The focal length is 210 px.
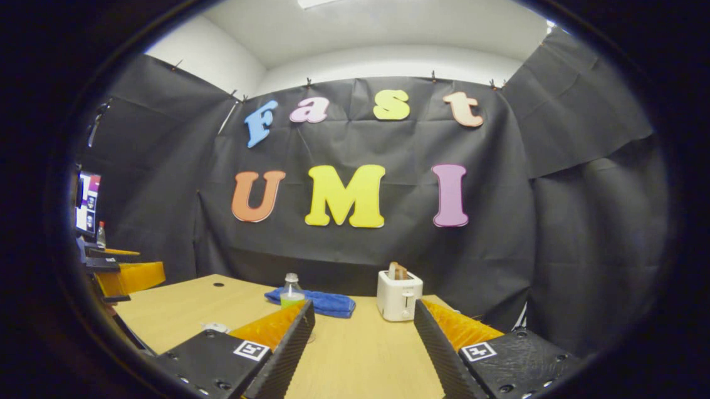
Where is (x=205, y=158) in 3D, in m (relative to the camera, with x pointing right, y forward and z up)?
(-1.078, 1.124, 0.360)

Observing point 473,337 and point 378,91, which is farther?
point 378,91

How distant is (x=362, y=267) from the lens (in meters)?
0.777

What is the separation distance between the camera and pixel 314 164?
970 millimetres

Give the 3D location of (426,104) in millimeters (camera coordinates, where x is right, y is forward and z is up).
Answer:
(392, 975, 625)

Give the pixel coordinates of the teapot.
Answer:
[216,327]

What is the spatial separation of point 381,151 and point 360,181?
203mm

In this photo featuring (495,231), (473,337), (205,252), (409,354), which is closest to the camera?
(473,337)

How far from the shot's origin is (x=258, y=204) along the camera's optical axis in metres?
0.978

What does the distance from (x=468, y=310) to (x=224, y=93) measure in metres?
2.396

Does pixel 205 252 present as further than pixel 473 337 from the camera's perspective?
Yes

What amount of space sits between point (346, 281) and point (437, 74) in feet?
5.225

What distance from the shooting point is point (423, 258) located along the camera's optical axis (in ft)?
2.451

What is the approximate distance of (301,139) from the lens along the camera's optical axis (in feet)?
3.418

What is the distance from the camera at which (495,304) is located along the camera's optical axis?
21.89 inches

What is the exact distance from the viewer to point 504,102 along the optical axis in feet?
2.694

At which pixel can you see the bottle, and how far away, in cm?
(291, 292), 39.9 cm

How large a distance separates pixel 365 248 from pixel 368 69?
157.6cm

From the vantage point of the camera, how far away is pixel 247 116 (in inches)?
49.44
